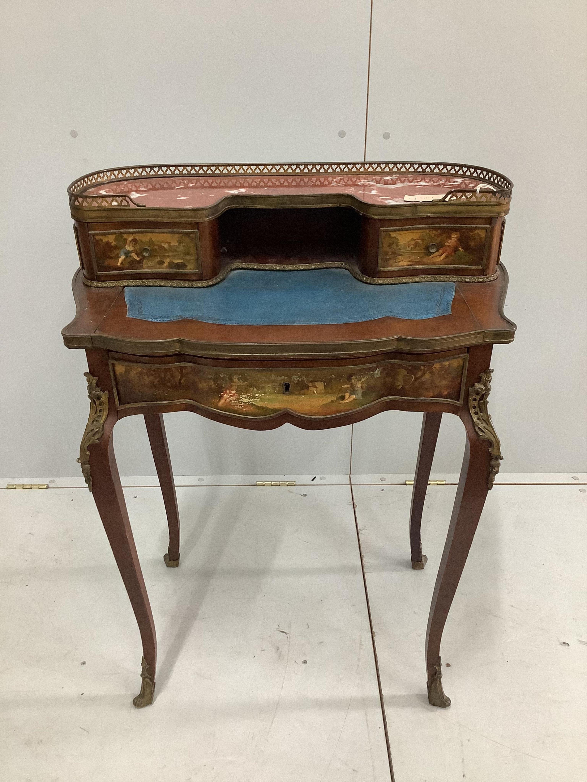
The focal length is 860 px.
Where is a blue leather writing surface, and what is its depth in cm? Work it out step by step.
Pixel: (291, 299)
Endpoints: (127, 302), (453, 295)
Size in the image = √((453 − 127)² + (302 − 295)²) = 326 px
Actual size ≈ 45.9 cm
Distance from the camera = focal length × actual size ÷ size in the image = 860 × 45.9 ÷ 326 = 121.1 cm
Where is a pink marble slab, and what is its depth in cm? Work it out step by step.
Pixel: (281, 186)
Endpoints: (84, 192), (491, 186)
Size in the image = √((491 − 84)² + (192 − 186)²) = 407 px
Actual size ≈ 65.0 cm
Distance from the camera = focal length × actual size ÷ size in the image = 860 × 65.0 ÷ 407 = 137.3 cm
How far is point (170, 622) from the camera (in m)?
1.618
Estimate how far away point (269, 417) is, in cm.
117.5
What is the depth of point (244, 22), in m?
1.477
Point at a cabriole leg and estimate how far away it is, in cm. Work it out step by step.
Pixel: (118, 523)
Endpoints: (87, 373), (151, 701)
Size in the image = √((151 − 87)² + (701 − 373)²) = 334 px
Actual size ≈ 49.4 cm
Distance from the camera = focal length × actual size ÷ size in the image = 860 × 49.4 ÷ 334 = 127.2 cm
